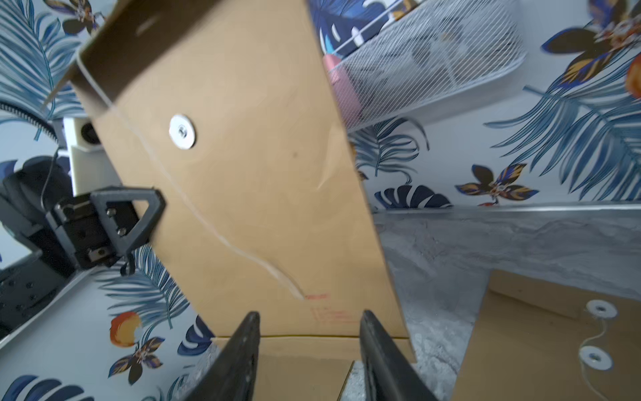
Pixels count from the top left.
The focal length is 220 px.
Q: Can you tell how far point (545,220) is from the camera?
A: 41.7 cm.
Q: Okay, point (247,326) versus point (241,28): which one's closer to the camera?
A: Point (247,326).
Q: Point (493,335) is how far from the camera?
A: 33.6 cm.
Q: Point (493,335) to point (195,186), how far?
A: 44.9 cm.
